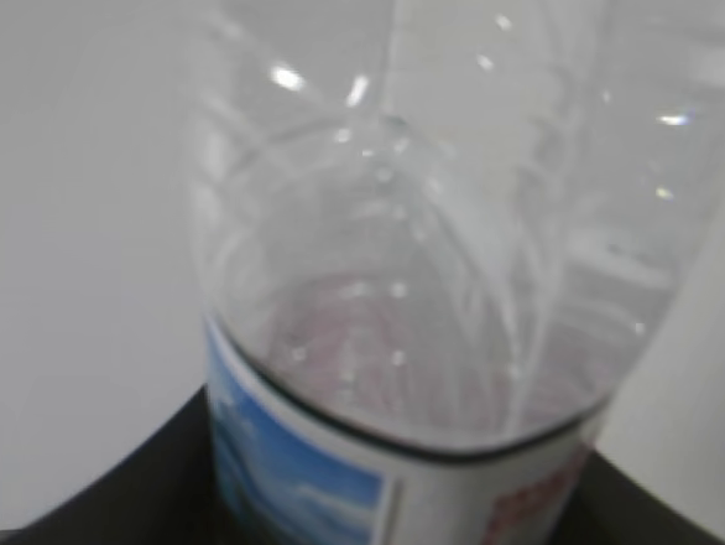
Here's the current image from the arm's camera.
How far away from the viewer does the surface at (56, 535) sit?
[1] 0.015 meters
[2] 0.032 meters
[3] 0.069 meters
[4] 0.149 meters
3
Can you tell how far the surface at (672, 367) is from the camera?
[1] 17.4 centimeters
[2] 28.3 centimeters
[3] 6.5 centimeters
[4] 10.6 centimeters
2
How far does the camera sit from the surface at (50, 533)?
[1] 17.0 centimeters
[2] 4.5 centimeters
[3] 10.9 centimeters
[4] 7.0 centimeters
4
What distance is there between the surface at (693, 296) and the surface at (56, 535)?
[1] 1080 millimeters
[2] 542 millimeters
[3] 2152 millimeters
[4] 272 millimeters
4
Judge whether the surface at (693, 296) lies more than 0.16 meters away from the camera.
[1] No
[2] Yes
2
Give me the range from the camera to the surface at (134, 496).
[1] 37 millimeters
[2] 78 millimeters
2
